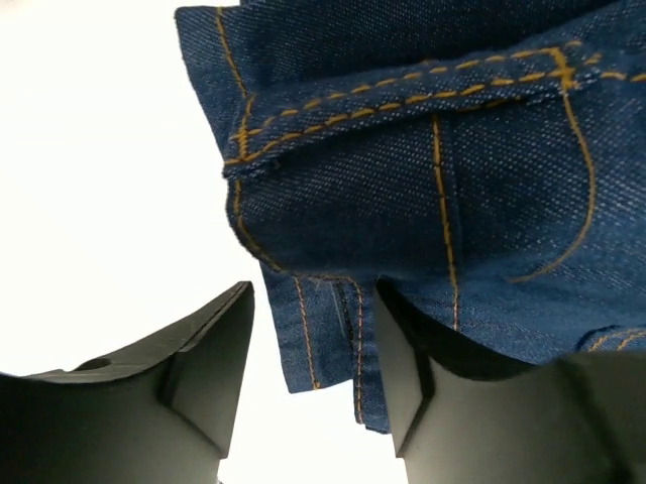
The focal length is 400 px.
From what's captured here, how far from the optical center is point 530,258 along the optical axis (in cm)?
10.1

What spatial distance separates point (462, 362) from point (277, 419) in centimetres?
21.5

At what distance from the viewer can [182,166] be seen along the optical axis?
0.508 ft

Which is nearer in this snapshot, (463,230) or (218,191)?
(463,230)

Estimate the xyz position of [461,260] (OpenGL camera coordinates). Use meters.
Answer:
(0.035, -0.003, -0.103)

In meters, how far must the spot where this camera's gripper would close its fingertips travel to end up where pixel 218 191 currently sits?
0.054

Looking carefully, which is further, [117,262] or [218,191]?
[117,262]

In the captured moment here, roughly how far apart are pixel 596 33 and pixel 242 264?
0.144 m

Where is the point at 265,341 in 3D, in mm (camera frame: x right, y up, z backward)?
(-31, -49, -207)

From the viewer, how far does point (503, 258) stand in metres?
0.102

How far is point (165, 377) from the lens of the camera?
0.236 ft

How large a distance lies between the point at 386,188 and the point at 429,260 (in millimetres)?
23

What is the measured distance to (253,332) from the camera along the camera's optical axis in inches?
8.13

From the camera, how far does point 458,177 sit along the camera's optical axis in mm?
95

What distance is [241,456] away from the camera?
317mm

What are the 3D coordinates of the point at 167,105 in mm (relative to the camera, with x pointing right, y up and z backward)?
(-57, 51, -140)

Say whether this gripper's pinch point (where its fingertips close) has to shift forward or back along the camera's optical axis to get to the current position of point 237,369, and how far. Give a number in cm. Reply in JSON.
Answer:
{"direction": "back", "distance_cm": 2.4}

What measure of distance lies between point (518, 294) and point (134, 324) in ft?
0.713

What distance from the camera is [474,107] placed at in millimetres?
89

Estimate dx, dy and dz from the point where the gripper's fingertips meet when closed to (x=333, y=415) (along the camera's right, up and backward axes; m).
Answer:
(0.010, -0.083, -0.082)

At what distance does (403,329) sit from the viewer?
9.6 centimetres

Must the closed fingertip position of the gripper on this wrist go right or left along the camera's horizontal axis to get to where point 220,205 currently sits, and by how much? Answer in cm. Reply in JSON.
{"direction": "left", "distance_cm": 3.7}

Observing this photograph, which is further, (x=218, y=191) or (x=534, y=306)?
(x=218, y=191)

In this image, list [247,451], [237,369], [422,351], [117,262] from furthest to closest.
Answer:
1. [247,451]
2. [117,262]
3. [237,369]
4. [422,351]

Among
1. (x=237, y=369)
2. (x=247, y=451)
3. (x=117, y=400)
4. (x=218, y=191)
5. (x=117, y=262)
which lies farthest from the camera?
(x=247, y=451)

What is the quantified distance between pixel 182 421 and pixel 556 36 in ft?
0.386

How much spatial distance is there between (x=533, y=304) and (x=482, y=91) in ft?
0.237
